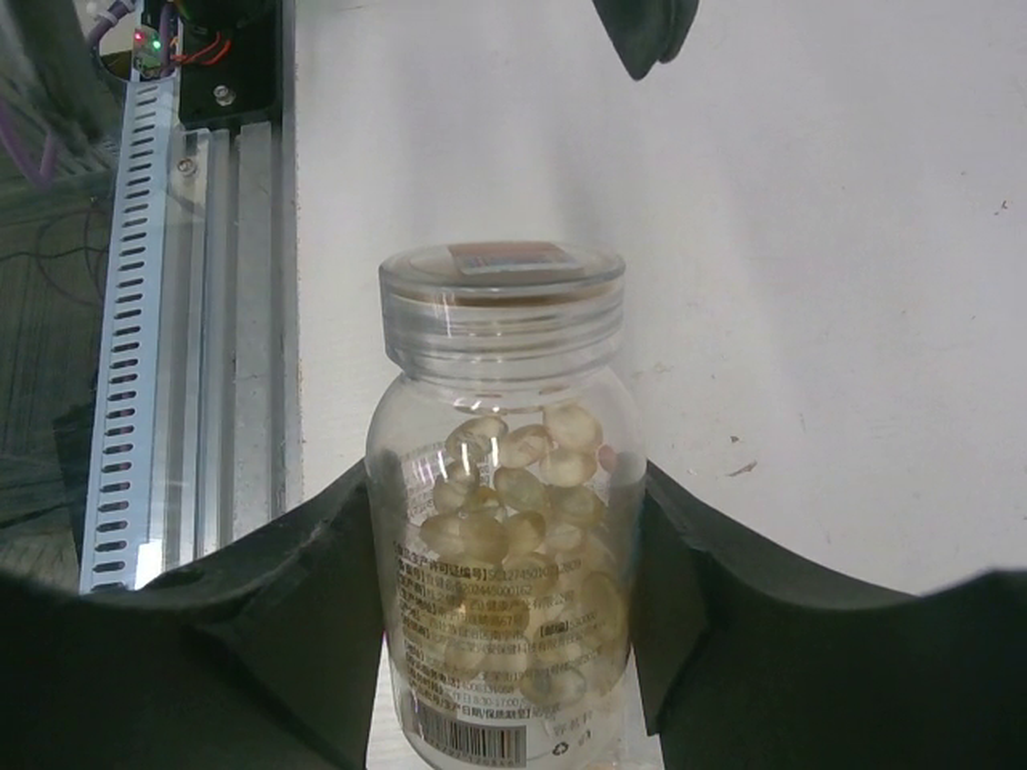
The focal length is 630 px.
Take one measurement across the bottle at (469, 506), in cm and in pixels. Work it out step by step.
Physical size ≈ 4.7 cm
Edge pixels: (371, 506), (639, 506)
Size in the image = 639 - 371 = 268 px
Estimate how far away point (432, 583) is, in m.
0.10
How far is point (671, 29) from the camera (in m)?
0.11
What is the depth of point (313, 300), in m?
0.37
